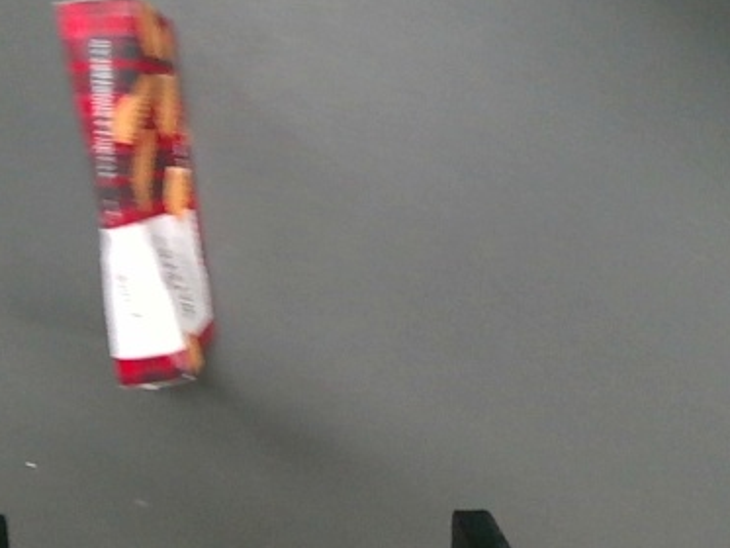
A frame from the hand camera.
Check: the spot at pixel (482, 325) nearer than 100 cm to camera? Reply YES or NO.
YES
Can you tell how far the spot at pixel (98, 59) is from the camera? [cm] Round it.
39 cm
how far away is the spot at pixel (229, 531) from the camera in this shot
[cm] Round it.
54 cm
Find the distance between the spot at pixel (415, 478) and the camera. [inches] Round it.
22 in
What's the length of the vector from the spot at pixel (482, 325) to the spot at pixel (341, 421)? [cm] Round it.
12 cm
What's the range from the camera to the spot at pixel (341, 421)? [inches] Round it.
21 in
